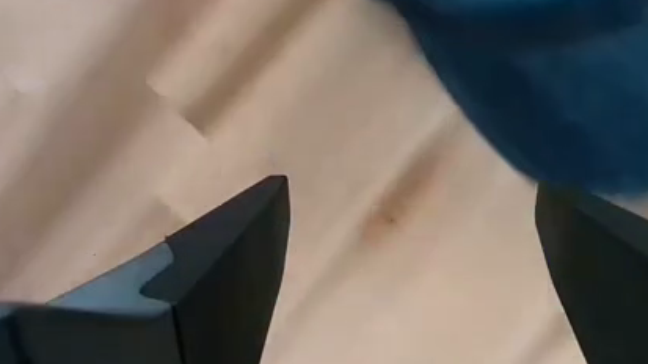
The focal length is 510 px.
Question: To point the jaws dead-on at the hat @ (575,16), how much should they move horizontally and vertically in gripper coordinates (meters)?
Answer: 0.074 m to the right, then 0.022 m up

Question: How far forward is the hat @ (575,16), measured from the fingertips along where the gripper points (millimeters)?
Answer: 121 mm

